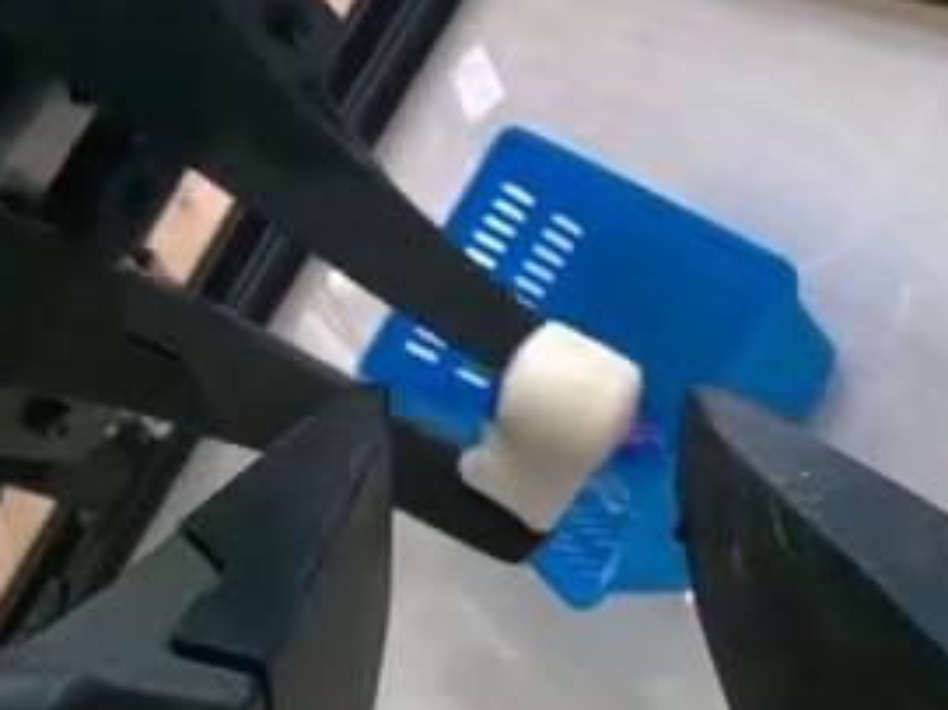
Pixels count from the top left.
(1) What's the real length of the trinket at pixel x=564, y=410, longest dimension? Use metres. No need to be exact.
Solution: Approximately 0.02 m.
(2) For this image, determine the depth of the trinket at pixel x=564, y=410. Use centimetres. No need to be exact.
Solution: Approximately 11 cm.
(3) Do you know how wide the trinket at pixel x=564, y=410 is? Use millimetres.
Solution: Approximately 13 mm.
